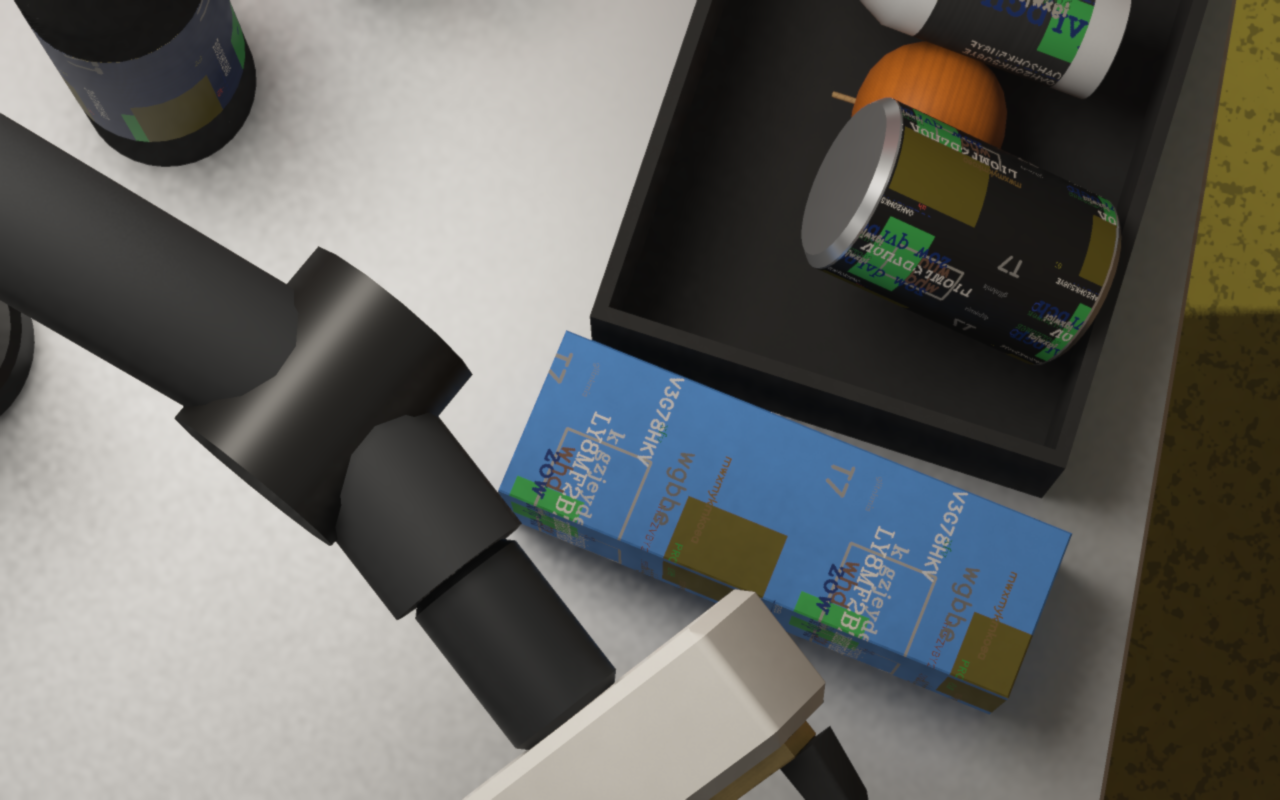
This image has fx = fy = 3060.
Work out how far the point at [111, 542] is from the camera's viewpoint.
1.29 m
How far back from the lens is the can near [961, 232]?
1.19 m
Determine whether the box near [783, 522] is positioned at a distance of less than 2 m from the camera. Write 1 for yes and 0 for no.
1
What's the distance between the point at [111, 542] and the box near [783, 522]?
0.29 m
